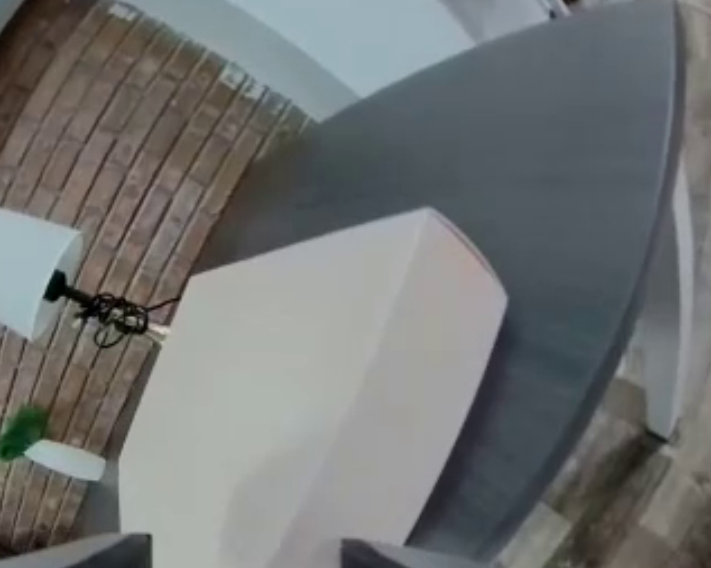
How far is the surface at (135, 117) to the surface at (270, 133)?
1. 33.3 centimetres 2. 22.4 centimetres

1. 33.3 centimetres

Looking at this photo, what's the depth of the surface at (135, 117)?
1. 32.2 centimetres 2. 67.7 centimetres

2. 67.7 centimetres

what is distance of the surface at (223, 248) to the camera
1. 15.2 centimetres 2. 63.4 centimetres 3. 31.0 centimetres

2. 63.4 centimetres

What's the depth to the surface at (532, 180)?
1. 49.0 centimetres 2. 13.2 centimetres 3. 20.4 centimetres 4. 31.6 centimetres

3. 20.4 centimetres

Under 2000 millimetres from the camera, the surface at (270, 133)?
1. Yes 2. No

1. Yes

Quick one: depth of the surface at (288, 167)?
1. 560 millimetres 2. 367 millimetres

1. 560 millimetres

